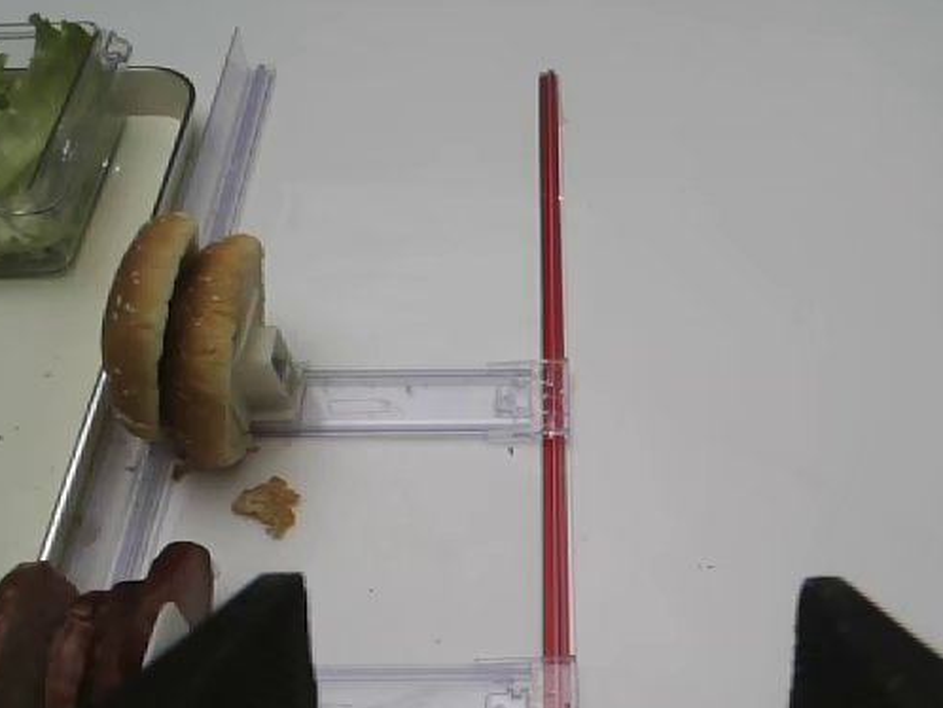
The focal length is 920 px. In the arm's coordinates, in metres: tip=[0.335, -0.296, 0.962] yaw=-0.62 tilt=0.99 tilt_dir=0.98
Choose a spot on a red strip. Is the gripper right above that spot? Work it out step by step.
Red strip: at (555, 534)
Spot straight below the gripper: below the image
Gap right in the image ≈ -0.006 m
Gap up in the image ≈ 0.116 m
Image right, in the arm's axes = (cos(yaw), sin(yaw)) = (cos(-0.62), sin(-0.62)) = (0.814, -0.581)
Image up, in the arm's axes = (-sin(yaw), cos(yaw)) = (0.581, 0.814)
Move = gap right × image right + gap up × image up = -0.006 × (0.814, -0.581) + 0.116 × (0.581, 0.814) = (0.063, 0.098) m
Goal = tip + move = (0.335, -0.296) + (0.063, 0.098) = (0.398, -0.198) m
Distance to move = √(0.063² + 0.098²) = 0.117 m
Lined up (within 0.02 m)? 0.117 ≥ 0.02, so no
